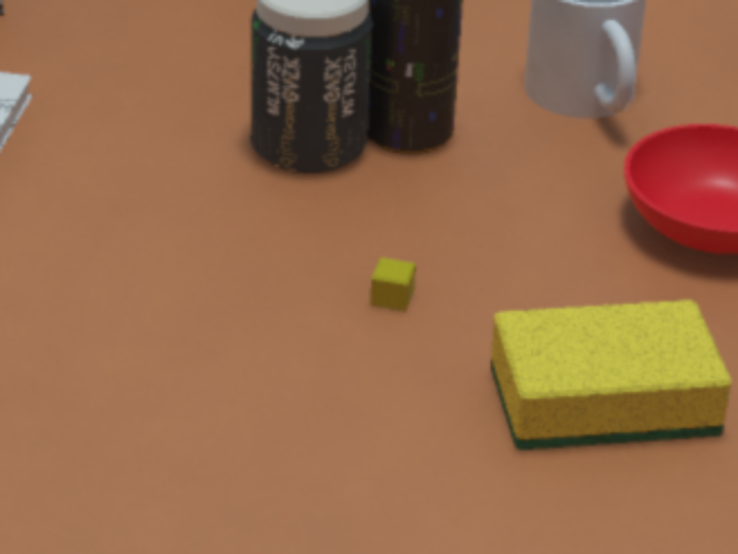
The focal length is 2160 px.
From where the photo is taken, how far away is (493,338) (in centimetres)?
106.9

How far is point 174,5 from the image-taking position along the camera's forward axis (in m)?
1.37

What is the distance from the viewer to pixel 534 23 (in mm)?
1271

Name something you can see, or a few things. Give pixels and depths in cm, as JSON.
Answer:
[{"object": "jar", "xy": [309, 68], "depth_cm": 117.5}, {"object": "cube", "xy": [392, 284], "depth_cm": 111.0}]

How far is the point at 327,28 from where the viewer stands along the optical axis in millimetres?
1164

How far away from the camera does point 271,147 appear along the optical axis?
1.21m

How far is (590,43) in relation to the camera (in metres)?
1.25

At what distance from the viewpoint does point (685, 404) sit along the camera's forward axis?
103.1cm
